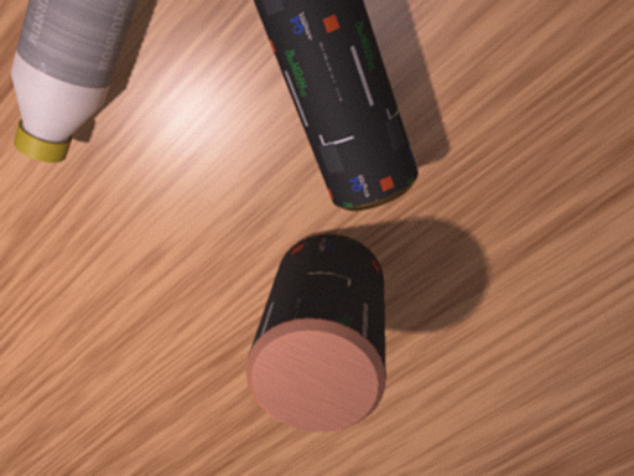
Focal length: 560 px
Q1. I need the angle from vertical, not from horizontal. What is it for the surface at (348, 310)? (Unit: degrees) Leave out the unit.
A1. 0

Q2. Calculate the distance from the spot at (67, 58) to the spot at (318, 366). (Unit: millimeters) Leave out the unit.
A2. 207

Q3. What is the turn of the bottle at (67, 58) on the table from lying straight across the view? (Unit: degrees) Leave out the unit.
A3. 62

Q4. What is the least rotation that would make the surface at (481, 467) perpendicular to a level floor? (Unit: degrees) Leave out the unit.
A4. 90

